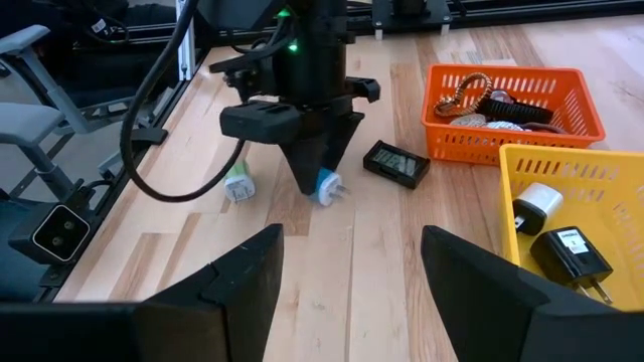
up/down move to align with the black adapter near (574, 264) (tool frame) ... 3 inches down
EE vertical move in image to aim at the red basket near (550, 88) ... up
required lateral move for the yellow basket near (596, 177) ... right
